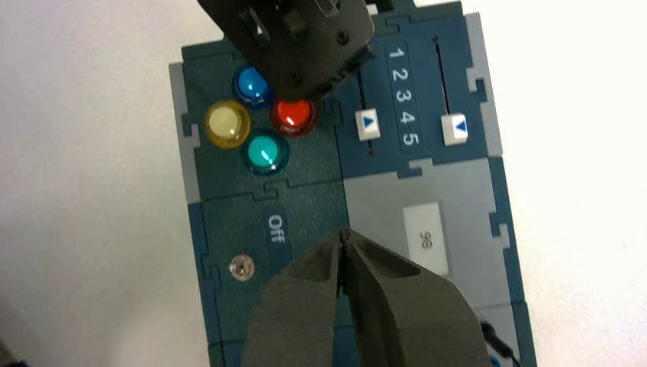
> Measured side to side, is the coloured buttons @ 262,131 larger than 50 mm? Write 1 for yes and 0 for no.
0
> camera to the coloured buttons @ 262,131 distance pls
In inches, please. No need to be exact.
9 in
